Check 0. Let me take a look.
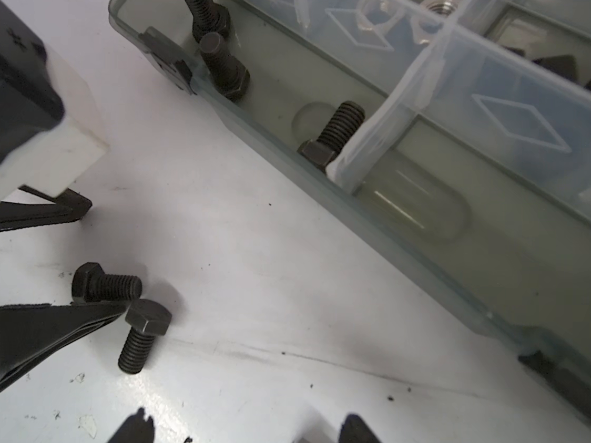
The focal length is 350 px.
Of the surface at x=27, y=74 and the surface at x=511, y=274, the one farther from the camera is the surface at x=511, y=274.
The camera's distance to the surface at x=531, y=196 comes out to 17.0 cm.
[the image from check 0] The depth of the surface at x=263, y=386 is 16.9 cm.
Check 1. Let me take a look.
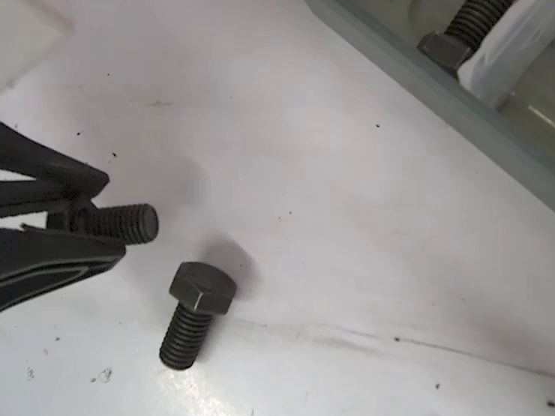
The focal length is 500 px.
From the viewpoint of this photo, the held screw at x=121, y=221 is 19.8 cm away.
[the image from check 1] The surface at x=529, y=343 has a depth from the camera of 15.3 cm.
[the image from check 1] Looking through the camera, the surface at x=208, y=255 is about 20.4 cm away.
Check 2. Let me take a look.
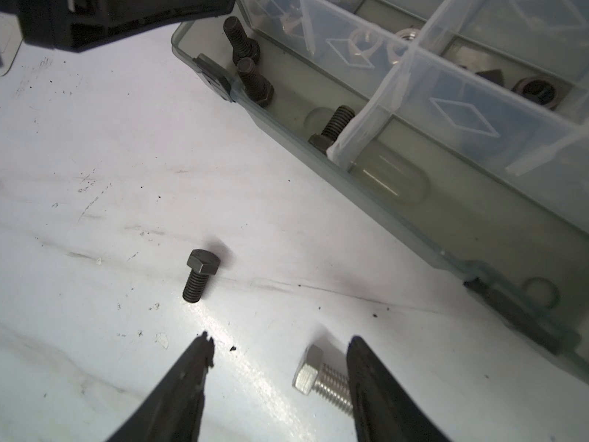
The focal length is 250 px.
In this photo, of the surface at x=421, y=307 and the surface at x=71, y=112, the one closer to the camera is the surface at x=421, y=307.
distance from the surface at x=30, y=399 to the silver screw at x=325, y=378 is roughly 26.8 cm
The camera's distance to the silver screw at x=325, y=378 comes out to 14.4 cm.
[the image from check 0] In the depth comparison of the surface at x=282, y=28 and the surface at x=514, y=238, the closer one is the surface at x=514, y=238.
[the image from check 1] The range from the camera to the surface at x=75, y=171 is 18.2 cm.
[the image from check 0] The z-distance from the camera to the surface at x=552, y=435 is 15.2 cm.
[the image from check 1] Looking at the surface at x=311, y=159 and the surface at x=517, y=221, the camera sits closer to the surface at x=517, y=221.
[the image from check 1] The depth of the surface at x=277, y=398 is 18.5 cm.
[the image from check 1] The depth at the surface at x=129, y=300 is 21.6 cm.
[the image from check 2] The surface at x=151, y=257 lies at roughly 20.2 cm from the camera.
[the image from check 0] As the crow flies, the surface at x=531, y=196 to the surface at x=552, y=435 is 8.9 cm.
